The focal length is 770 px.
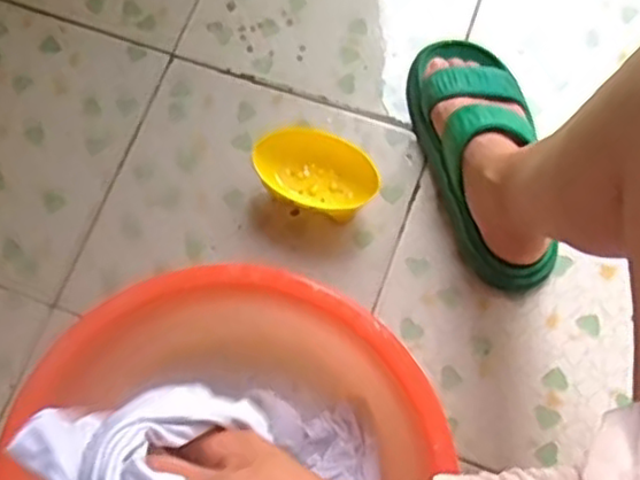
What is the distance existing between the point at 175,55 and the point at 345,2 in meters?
0.198

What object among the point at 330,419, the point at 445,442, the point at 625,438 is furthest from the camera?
the point at 330,419

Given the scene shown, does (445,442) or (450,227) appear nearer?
(445,442)

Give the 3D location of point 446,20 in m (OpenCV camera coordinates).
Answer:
(0.137, -0.238, 0.831)

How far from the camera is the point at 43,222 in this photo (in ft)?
2.612

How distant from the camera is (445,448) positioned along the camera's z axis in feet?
1.947

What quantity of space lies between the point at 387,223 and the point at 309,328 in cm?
14.8

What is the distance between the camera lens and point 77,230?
795 millimetres

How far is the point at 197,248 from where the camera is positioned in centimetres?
77.7

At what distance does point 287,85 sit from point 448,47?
175 mm

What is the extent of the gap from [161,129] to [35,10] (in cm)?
21.2

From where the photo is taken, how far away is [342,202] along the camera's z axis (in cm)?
74.8

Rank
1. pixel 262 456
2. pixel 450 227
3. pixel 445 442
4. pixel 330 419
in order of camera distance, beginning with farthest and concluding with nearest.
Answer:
pixel 450 227 → pixel 330 419 → pixel 445 442 → pixel 262 456

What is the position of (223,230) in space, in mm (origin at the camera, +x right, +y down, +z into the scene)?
(-98, -10, 780)

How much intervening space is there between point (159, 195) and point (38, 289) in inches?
6.03

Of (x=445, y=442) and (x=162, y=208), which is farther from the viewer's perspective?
(x=162, y=208)

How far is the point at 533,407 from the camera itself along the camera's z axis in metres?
0.716

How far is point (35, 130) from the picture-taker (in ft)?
2.706

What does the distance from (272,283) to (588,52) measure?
0.501m

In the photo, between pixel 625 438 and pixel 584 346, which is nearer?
pixel 625 438

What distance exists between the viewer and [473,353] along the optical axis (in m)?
0.734

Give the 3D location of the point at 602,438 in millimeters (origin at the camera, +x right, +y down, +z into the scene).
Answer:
(125, 88, 339)

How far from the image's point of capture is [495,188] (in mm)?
659
